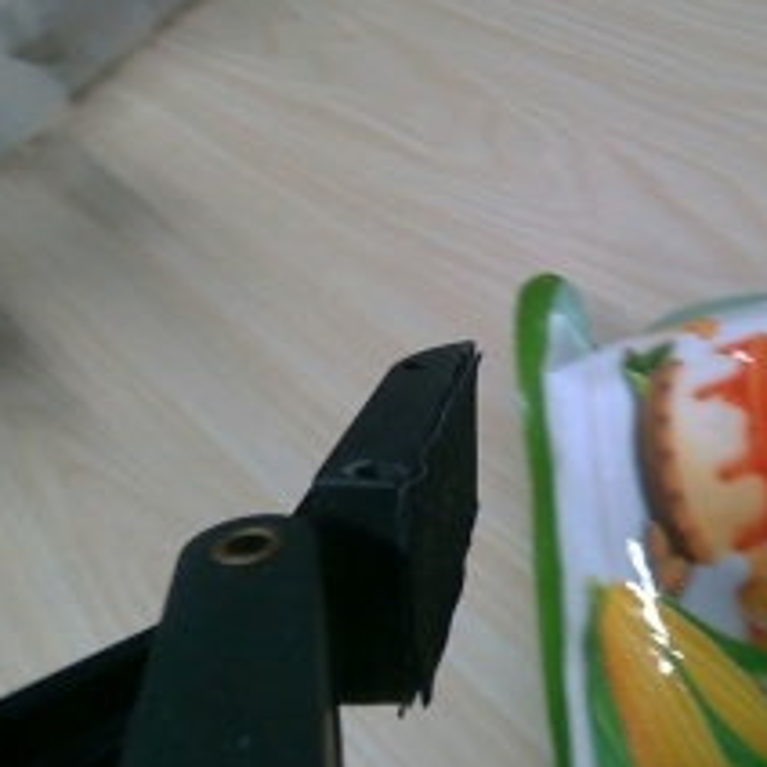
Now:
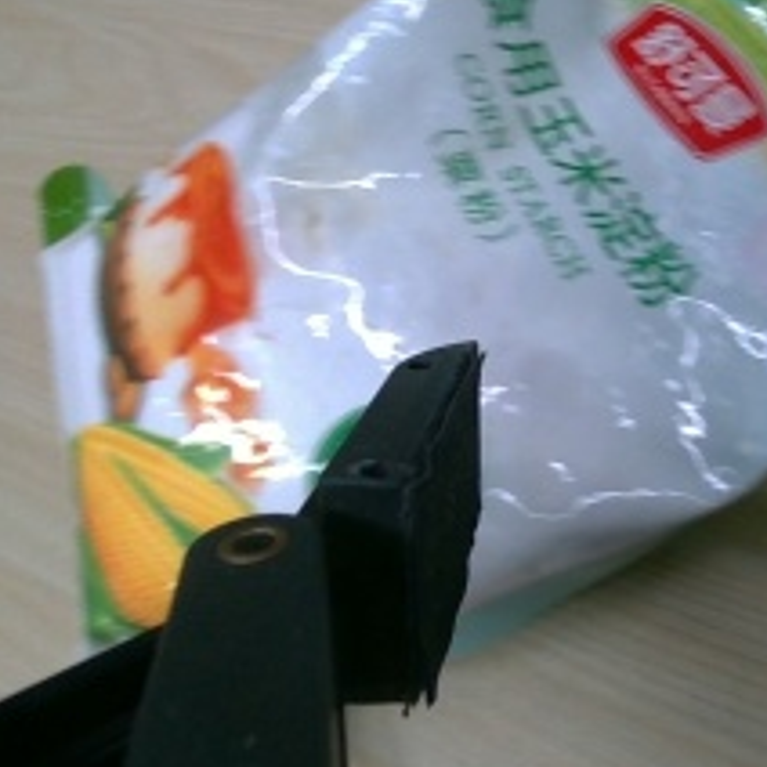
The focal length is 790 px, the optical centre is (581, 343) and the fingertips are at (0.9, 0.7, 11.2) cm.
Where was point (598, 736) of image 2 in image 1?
out of view
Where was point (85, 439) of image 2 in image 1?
[614, 592]
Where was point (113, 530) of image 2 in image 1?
[644, 697]
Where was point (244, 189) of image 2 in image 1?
out of view
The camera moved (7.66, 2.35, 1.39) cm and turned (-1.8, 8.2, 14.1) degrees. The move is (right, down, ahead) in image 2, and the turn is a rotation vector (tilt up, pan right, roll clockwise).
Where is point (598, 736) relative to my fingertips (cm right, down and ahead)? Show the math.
Same point in image 1: out of view, so can't triangulate
Depth ≈ 13.9 cm
Right of the camera = (x − centre x) × depth / focal length = (598 − 581) × 13.9 / 790 = 0.3 cm
Down from the camera = (y − centre y) × depth / focal length = (736 − 343) × 13.9 / 790 = 6.9 cm
Offset = (right, down, depth) − fingertips = (0.3, 6.9, 13.9) − (0.9, 0.7, 11.2) = (-0.6, 6.2, 2.7) cm
Is that point where the fingertips would close? no
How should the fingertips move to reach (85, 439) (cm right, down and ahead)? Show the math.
Same point in image 1: (614, 592)
Lens distortion: small
Without the rotation = (614, 592) rotated by (1.8, -8.2, -14.1) degrees = (558, 563)
Parallax in x = 558 − 85 = 473 px
Pixels from centre = 558 − 581 = -23 px
Depth = (focal length × move right − pixels from centre × move ahead) / parallax = (790 × 7.66 − (-23) × 1.39) / 473 = (6051.4 − (-31.97)) / 473 = 6083.37 / 473 = 12.9 cm
Right of the camera = (x − centre x) × depth / focal length = (85 − 581) × 12.9 / 790 = -8.1 cm
Down from the camera = (y − centre y) × depth / focal length = (439 − 343) × 12.9 / 790 = 1.6 cm
Offset = (right, down, depth) − fingertips = (-8.1, 1.6, 12.9) − (0.9, 0.7, 11.2) = (-9.0, 0.9, 1.7) cm
Is that point where the fingertips would close? no
